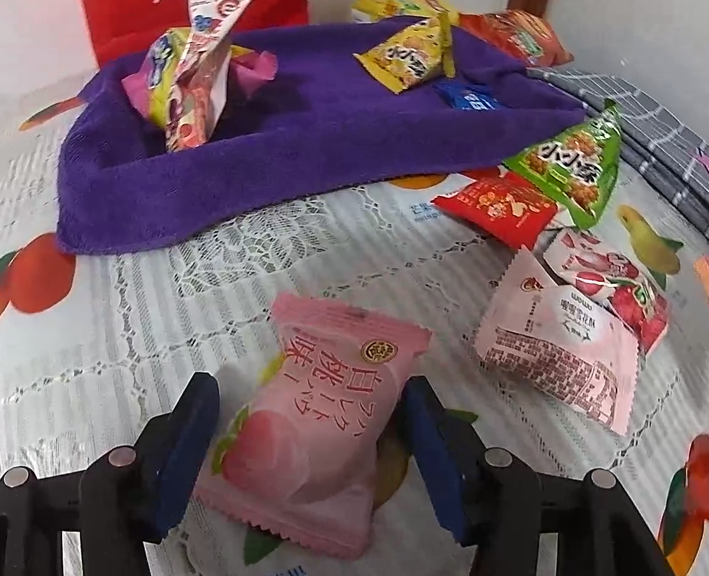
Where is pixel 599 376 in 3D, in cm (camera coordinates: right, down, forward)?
(9.5, 3.3, 12.1)

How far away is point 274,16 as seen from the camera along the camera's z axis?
0.307 meters

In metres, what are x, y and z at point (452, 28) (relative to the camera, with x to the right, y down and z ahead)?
(0.111, -0.267, 0.322)

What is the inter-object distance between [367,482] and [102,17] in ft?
1.277

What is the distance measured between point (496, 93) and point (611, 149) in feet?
0.457

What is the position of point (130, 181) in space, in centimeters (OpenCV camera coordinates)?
(-9.0, -4.4, 13.2)

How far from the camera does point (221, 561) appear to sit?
8.2 cm

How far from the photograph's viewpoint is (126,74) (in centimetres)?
22.5

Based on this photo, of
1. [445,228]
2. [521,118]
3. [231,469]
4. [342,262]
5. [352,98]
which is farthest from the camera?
[352,98]

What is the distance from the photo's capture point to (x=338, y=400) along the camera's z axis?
104 mm

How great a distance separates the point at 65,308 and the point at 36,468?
69 mm

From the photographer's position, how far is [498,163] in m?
0.221

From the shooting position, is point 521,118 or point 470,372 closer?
point 470,372

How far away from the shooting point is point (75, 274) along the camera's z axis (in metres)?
0.137

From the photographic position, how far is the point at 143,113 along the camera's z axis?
0.195m

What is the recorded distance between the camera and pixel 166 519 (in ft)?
0.198

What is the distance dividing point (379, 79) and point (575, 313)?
244mm

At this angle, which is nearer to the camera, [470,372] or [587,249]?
[470,372]

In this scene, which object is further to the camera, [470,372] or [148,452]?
[470,372]

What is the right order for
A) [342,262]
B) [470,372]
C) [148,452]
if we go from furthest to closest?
[342,262] → [470,372] → [148,452]

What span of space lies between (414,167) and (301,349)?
124 mm

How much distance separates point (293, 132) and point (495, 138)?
12.5 cm

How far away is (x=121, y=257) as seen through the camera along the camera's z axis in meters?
0.147
